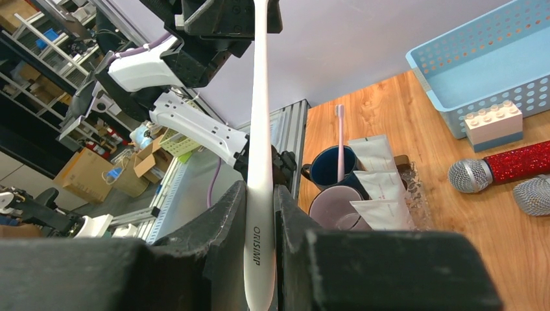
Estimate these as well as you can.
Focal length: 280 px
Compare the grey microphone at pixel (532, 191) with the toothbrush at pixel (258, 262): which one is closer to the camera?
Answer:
The toothbrush.
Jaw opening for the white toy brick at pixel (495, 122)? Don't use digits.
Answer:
Five centimetres.
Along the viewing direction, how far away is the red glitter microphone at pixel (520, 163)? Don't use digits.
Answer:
Thirty-seven centimetres.
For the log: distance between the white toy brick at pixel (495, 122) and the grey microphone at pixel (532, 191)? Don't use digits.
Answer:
Eleven centimetres.
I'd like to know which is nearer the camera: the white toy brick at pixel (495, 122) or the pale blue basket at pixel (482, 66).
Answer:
The white toy brick.
